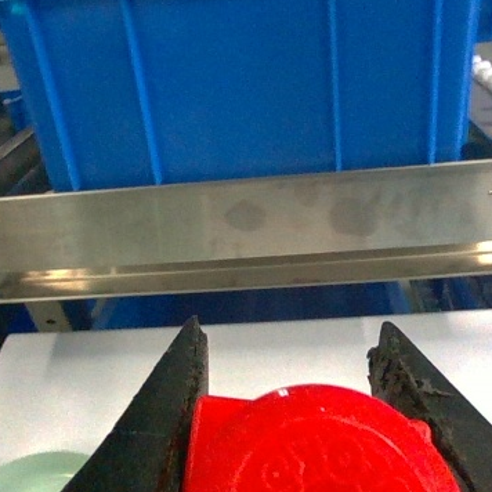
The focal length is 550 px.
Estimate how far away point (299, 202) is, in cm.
40.2
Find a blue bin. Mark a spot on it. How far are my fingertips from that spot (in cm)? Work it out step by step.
Where the fingertips would meet: pixel (284, 339), depth ≈ 10.1 cm
Blue bin: pixel (152, 118), depth ≈ 37.6 cm
Forward = object depth - fingertip depth = 37.6 - 10.1 = 27.5 cm
Right of the fingertips ≈ -6.5 cm
Down from the fingertips ≈ -8.8 cm
Total distance = sqrt(forward^2 + right^2 + down^2) = sqrt(27.5^2 + (-6.5)^2 + (-8.8)^2) = 29.6 cm
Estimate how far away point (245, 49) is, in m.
0.350
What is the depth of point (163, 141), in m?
0.383
